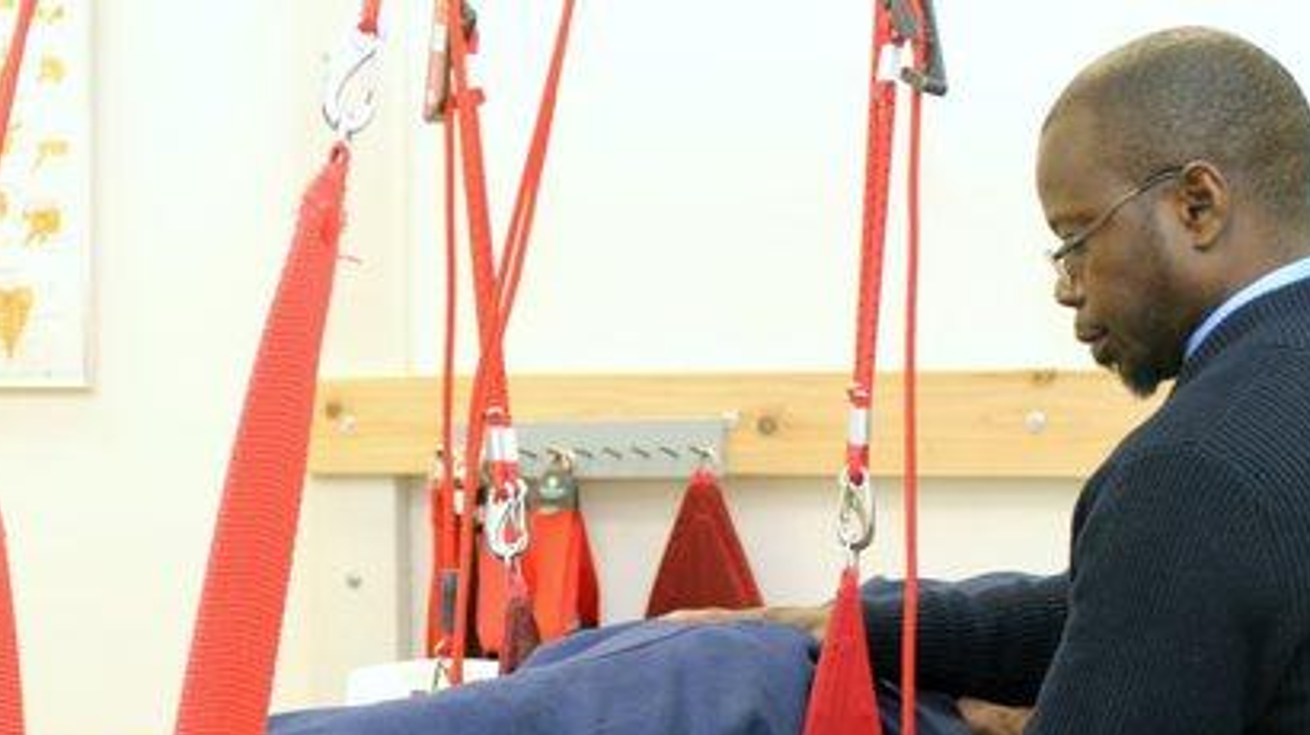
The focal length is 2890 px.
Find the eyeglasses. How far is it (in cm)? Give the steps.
Position in the image: (1091, 228)
Edge pixels: (1055, 270), (1186, 164)
Apparent size = √((1186 − 1055)² + (270 − 164)²) = 169 px
Physical size ≈ 14.2 cm
Distance from the camera = focal length × physical size / apparent size = 2890 × 14.2 / 169 = 242.8 cm
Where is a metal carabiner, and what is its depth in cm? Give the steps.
Position in the image: (353, 87)
Edge pixels: (337, 142), (365, 33)
Apparent size = √((365 − 337)² + (142 − 33)²) = 113 px
Physical size ≈ 7.2 cm
Distance from the camera = focal length × physical size / apparent size = 2890 × 7.2 / 113 = 184.1 cm
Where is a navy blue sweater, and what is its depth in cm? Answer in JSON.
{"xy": [1218, 733], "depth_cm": 215.8}
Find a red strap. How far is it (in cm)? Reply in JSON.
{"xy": [247, 592], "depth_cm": 178.6}
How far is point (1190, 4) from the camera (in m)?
3.310
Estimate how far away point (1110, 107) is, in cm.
236.0
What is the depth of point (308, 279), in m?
1.824
